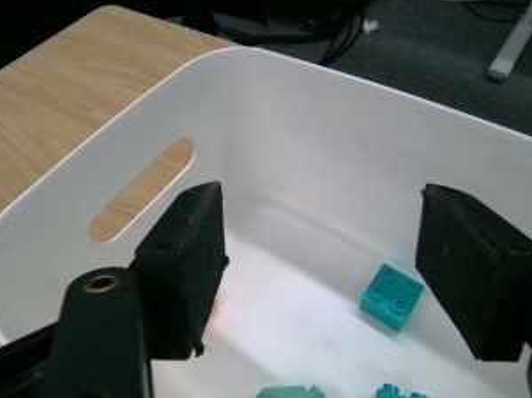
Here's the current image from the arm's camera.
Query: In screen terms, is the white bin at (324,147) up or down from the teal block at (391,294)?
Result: Up.
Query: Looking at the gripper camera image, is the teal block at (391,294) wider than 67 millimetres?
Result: No.
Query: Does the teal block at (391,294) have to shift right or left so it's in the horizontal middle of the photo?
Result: Left.
